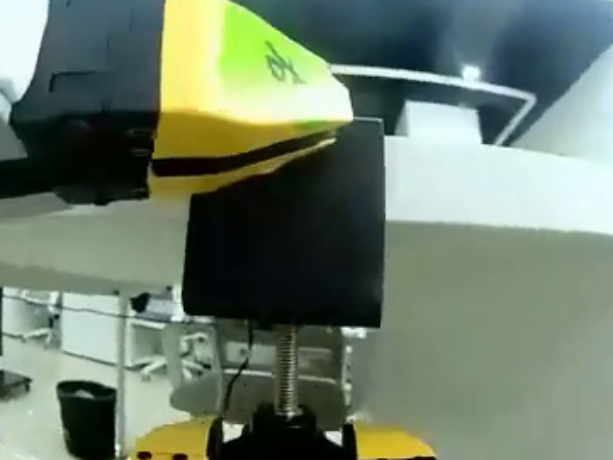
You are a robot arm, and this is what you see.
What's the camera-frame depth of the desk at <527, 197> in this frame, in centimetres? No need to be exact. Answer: Somewhere near 9 cm.
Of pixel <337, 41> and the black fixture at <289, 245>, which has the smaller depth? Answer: The black fixture at <289, 245>.
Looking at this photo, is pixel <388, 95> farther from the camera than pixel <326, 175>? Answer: Yes
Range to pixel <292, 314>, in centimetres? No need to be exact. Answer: 8 cm from the camera.
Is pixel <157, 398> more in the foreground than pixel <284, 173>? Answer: No
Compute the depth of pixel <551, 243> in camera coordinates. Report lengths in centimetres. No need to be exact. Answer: Roughly 9 cm.
